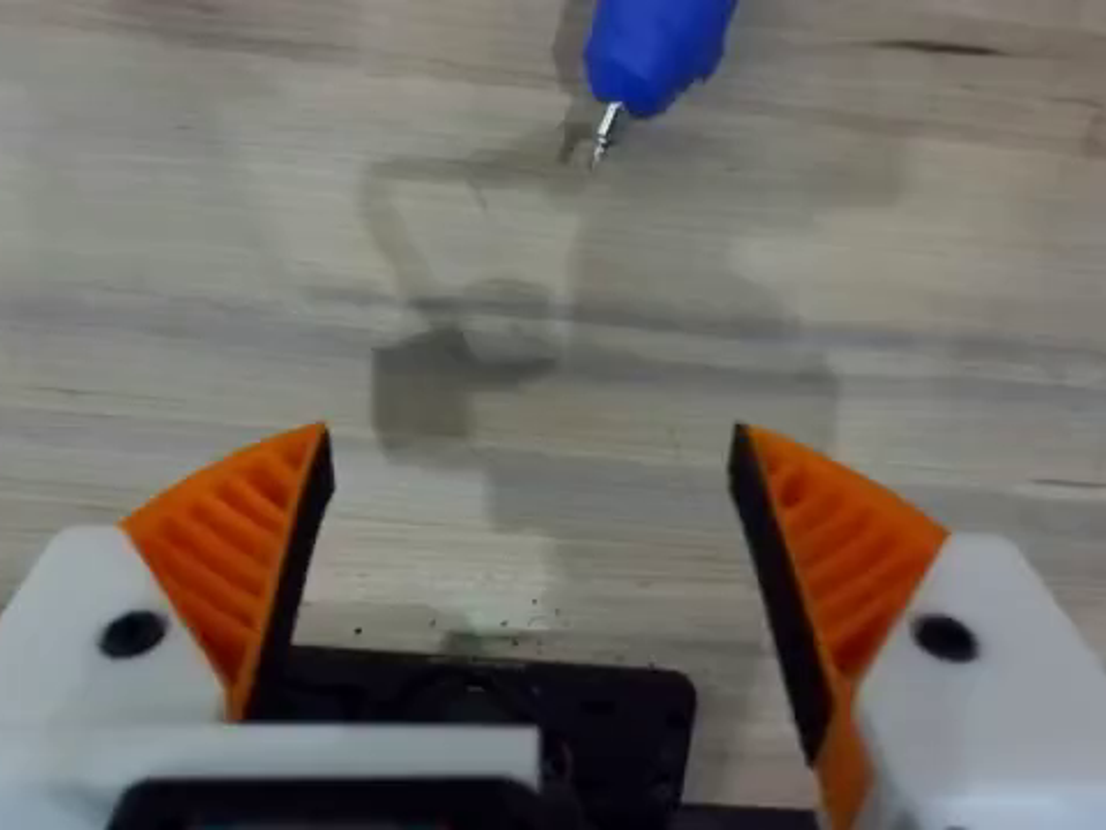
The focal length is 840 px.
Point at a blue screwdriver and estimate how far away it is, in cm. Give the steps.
Position in the image: (653, 44)
Edge pixels: (586, 80), (706, 80)
Apparent span = 706 - 586 = 120 px
True span ~ 4.3 cm
Distance = focal length * true span / apparent span = 840 * 4.3 / 120 = 30.1 cm
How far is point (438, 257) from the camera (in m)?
0.34
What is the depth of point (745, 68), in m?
0.33
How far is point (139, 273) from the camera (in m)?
0.34
